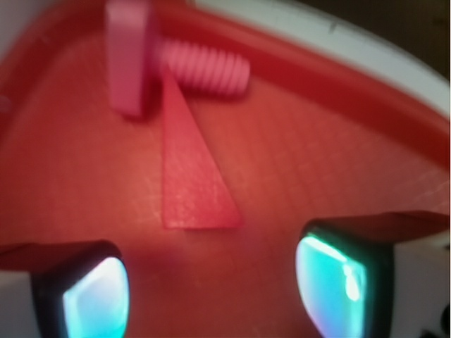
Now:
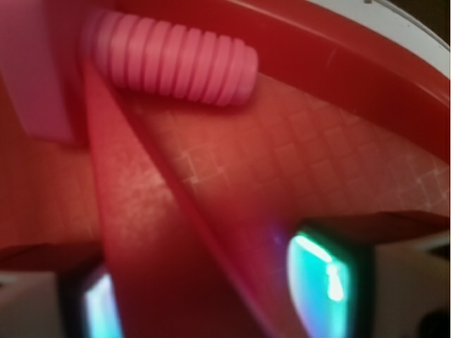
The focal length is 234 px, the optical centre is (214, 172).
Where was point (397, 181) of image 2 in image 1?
[345, 146]
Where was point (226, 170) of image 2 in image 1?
[231, 138]
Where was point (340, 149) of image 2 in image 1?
[305, 125]
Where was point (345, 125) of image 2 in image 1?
[310, 110]
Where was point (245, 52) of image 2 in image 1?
[242, 63]
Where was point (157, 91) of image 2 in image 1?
[189, 86]
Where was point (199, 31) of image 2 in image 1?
[215, 50]
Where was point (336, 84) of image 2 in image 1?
[302, 83]
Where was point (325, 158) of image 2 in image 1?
[295, 131]
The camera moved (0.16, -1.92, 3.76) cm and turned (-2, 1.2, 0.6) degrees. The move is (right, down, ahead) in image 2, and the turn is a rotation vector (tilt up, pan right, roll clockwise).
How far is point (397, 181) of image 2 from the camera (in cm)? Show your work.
Same point in image 1: (345, 146)
Lens distortion: too large to triangulate
Estimated depth ≈ 6.9 cm
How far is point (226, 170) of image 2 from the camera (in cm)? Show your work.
Same point in image 1: (231, 138)
Lens distortion: small
Without the rotation = (231, 138) rotated by (2, -1.2, -0.6) degrees = (226, 130)
Parallax in y = 130 - 170 = -40 px
Pixels from centre = 130 - 172 = -42 px
Depth = (focal length * move down - pixels from centre * move ahead) / parallax = (234 * (-1.92) - (-42) * 3.76) / (-40) = (-449.28 - (-157.92)) / (-40) = -291.36 / (-40) = 7.3 cm
